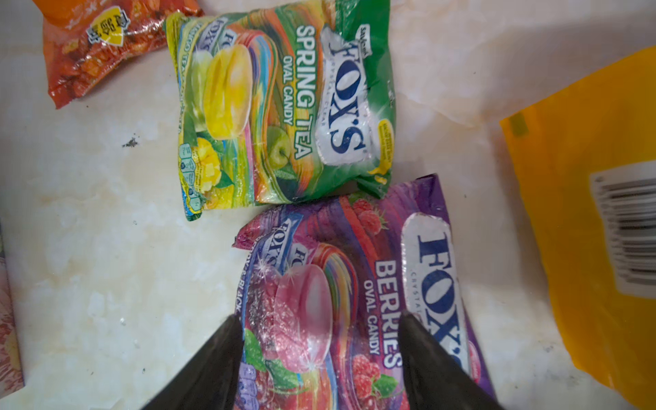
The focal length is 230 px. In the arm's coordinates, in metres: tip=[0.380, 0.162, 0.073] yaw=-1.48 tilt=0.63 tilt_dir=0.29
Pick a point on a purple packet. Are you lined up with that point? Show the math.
Purple packet: pixel (352, 258)
Going straight down, the gripper lands at: (322, 306)
Gap right in the picture ≈ 0.015 m
Gap up in the picture ≈ 0.023 m
Picture right, in the arm's axes = (cos(yaw), sin(yaw)) = (cos(-1.48), sin(-1.48)) = (0.091, -0.996)
Picture up, in the arm's axes = (-sin(yaw), cos(yaw)) = (0.996, 0.091)
Move = gap right × picture right + gap up × picture up = 0.015 × (0.091, -0.996) + 0.023 × (0.996, 0.091) = (0.024, -0.013) m
Target = tip + move = (0.380, 0.162) + (0.024, -0.013) = (0.404, 0.149) m
Length of the move = √(0.024² + (-0.013)²) = 0.027 m
Lined up (within 0.02 m)? 0.027 ≥ 0.02, so no
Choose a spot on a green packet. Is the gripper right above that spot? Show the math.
Green packet: pixel (288, 113)
Going straight down, the gripper lands at: (322, 306)
Gap right in the picture ≈ -0.018 m
Gap up in the picture ≈ 0.098 m
Picture right, in the arm's axes = (cos(yaw), sin(yaw)) = (cos(-1.48), sin(-1.48)) = (0.091, -0.996)
Picture up, in the arm's axes = (-sin(yaw), cos(yaw)) = (0.996, 0.091)
Move = gap right × picture right + gap up × picture up = -0.018 × (0.091, -0.996) + 0.098 × (0.996, 0.091) = (0.096, 0.027) m
Target = tip + move = (0.380, 0.162) + (0.096, 0.027) = (0.476, 0.189) m
Length of the move = √(0.096² + 0.027²) = 0.100 m
Lined up (within 0.02 m)? 0.100 ≥ 0.02, so no
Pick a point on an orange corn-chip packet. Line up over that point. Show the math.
Orange corn-chip packet: pixel (96, 33)
Going straight down, the gripper lands at: (322, 306)
Gap right in the picture ≈ -0.164 m
Gap up in the picture ≈ 0.171 m
Picture right, in the arm's axes = (cos(yaw), sin(yaw)) = (cos(-1.48), sin(-1.48)) = (0.091, -0.996)
Picture up, in the arm's axes = (-sin(yaw), cos(yaw)) = (0.996, 0.091)
Move = gap right × picture right + gap up × picture up = -0.164 × (0.091, -0.996) + 0.171 × (0.996, 0.091) = (0.155, 0.179) m
Target = tip + move = (0.380, 0.162) + (0.155, 0.179) = (0.535, 0.341) m
Length of the move = √(0.155² + 0.179²) = 0.237 m
Lined up before moving (within 0.02 m)? 0.237 ≥ 0.02, so no
